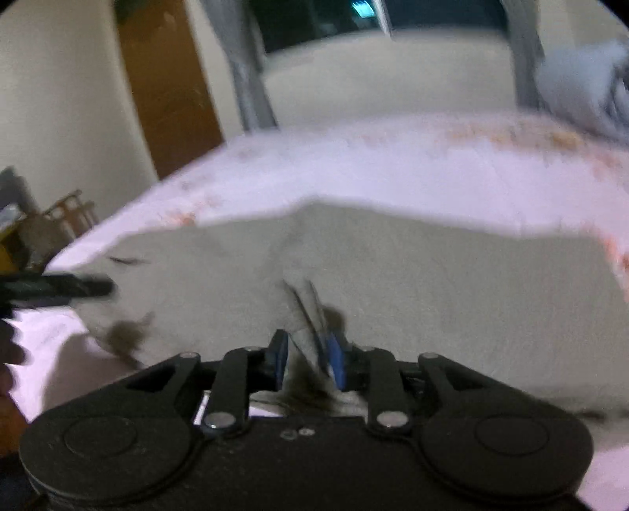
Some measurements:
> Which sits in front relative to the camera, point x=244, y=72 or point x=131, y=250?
point x=131, y=250
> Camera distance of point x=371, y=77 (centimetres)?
137
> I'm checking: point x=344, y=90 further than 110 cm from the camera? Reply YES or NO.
YES
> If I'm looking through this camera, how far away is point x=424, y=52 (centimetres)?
119
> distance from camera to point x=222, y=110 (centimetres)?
173
